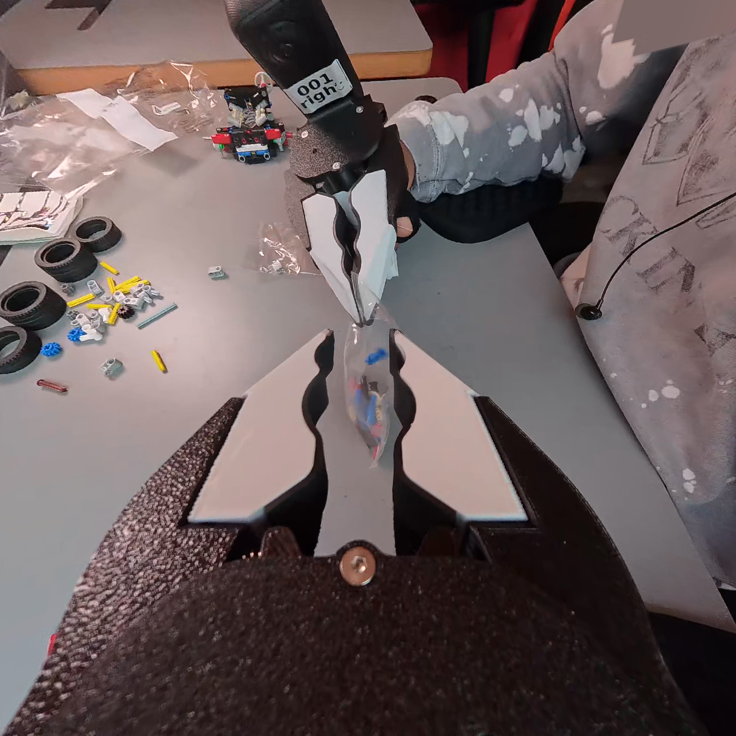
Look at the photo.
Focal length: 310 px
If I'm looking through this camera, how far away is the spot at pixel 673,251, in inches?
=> around 8.4 in
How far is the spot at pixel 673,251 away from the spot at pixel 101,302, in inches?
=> around 19.1 in
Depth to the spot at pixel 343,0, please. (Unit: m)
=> around 0.605 m
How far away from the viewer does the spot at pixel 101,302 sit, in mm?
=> around 307 mm
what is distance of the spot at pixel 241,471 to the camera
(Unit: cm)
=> around 7.2 cm
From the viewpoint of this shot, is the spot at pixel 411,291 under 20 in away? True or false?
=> true
